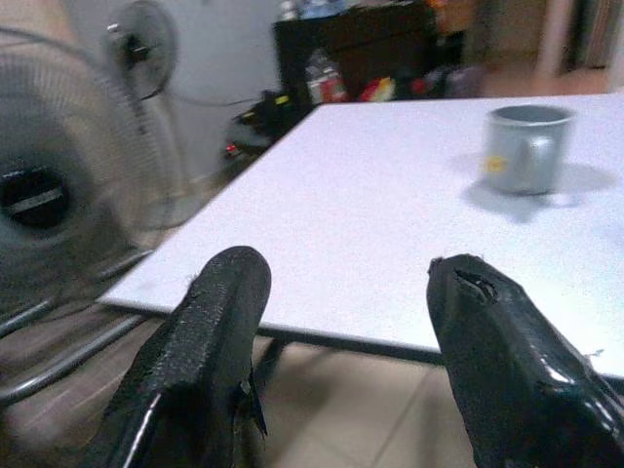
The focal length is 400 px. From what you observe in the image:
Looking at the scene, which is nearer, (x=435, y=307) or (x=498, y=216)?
(x=435, y=307)

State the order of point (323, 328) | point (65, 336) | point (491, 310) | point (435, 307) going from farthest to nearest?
point (65, 336)
point (323, 328)
point (435, 307)
point (491, 310)

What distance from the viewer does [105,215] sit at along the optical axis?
646 mm

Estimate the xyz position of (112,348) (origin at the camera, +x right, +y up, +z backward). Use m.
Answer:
(-0.331, -0.185, -0.652)

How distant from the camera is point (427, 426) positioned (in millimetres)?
857

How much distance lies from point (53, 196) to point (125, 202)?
119 millimetres

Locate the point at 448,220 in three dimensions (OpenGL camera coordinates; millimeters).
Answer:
(132, 14, -395)

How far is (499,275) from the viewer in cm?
7.8

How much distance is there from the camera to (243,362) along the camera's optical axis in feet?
0.247

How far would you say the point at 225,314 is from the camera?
0.068m

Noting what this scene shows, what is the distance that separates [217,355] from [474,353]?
4.7 centimetres

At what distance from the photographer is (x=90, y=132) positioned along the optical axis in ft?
2.019

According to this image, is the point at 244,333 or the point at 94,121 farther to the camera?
the point at 94,121

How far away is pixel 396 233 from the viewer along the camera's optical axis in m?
0.387

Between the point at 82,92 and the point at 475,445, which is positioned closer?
the point at 475,445

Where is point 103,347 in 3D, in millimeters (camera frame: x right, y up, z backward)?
(-345, -183, -651)

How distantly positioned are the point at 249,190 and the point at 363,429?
0.621 meters

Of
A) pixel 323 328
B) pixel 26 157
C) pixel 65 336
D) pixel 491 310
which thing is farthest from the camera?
pixel 65 336

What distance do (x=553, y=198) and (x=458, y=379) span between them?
1.286ft

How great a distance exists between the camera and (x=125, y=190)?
675 millimetres

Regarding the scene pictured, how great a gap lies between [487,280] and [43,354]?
782 mm

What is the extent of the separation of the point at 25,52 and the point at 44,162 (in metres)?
0.164

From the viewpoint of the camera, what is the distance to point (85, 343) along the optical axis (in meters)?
0.667
